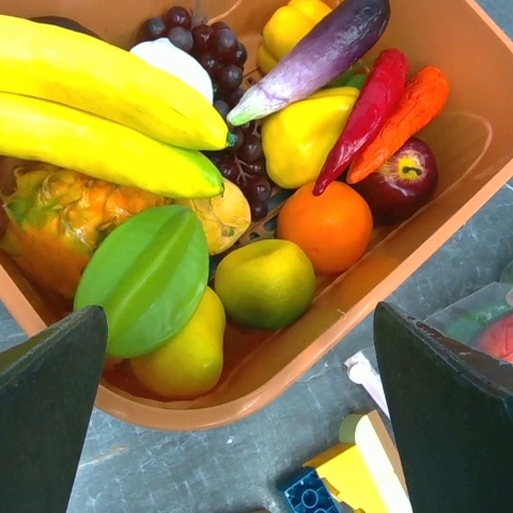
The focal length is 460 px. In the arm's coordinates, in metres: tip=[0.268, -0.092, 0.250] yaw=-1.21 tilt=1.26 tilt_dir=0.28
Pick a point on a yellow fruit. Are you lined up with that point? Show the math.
Yellow fruit: at (179, 371)
Where the gripper would land if it went straight down: (187, 366)
Gap right in the picture ≈ -0.005 m
Gap up in the picture ≈ -0.002 m
Picture right, in the arm's axes = (cos(yaw), sin(yaw)) = (cos(-1.21), sin(-1.21)) = (0.353, -0.936)
Picture up, in the arm's axes = (-sin(yaw), cos(yaw)) = (0.936, 0.353)
Move = gap right × picture right + gap up × picture up = -0.005 × (0.353, -0.936) + (-0.002) × (0.936, 0.353) = (-0.004, 0.004) m
Target = tip + move = (0.268, -0.092) + (-0.004, 0.004) = (0.264, -0.088) m
Length of the move = √((-0.004)² + 0.004²) = 0.006 m
Lined up (within 0.02 m)? 0.006 < 0.02, so yes
